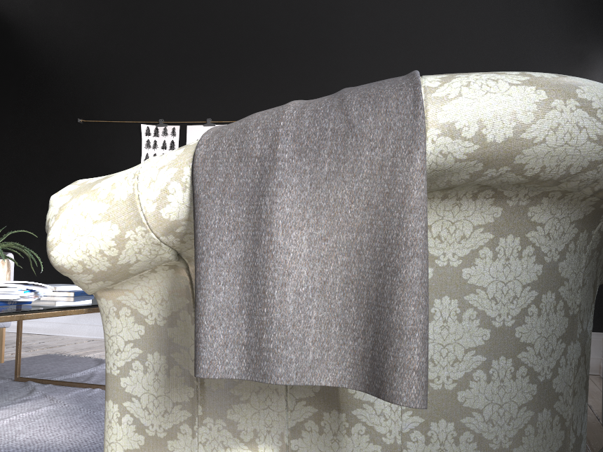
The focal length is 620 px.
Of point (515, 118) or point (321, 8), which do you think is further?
point (321, 8)

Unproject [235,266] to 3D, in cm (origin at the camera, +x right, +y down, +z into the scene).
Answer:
(-11, 7, 103)

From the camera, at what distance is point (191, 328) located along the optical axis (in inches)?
50.8

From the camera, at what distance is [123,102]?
621cm

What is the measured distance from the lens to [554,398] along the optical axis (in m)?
1.26

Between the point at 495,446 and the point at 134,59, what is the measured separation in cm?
579

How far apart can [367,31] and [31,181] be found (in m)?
3.71

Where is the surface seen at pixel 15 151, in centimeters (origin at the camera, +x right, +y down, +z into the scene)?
(-297, -77, 656)

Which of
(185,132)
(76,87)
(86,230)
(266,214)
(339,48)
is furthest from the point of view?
(76,87)

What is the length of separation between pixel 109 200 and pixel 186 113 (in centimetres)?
501

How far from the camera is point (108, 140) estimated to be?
6226 mm

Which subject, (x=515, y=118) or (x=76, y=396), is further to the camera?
(x=76, y=396)

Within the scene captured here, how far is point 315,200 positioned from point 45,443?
6.90 ft

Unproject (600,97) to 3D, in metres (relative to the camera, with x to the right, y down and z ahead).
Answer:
(0.50, -0.22, 1.04)

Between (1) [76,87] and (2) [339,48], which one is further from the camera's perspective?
(1) [76,87]

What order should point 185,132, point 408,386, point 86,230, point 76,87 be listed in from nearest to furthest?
point 408,386, point 86,230, point 185,132, point 76,87

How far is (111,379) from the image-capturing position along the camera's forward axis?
1365 millimetres

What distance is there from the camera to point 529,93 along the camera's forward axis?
1.01m

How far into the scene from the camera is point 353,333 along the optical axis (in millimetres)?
1008

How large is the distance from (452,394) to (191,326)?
1.78ft

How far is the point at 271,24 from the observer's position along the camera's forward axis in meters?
5.79

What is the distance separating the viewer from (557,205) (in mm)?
1199

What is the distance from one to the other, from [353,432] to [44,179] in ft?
19.5
